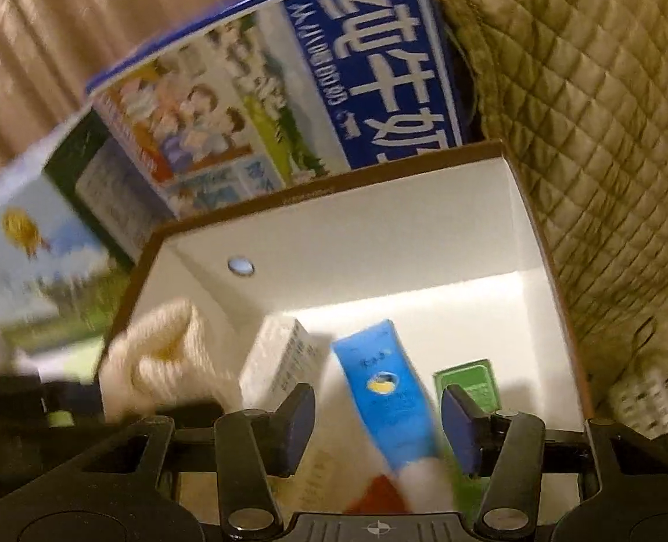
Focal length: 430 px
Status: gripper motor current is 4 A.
What's the camera depth reading for the blue tube at (x=388, y=400)? In m, please.
around 0.261 m
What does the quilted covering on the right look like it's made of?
It looks like padded, stitched fabric.
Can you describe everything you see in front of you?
My gripper is over an open box holding a blue tube with a white end, a green item, a small white carton, something red and a cream knitted item. Behind it are a blue and white carton with Chinese writing and cartoon people, and another carton with a landscape picture. Quilted tan fabric is on the right.
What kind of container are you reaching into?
I'm reaching into an open box with a white interior and brown edges.
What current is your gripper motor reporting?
4 A
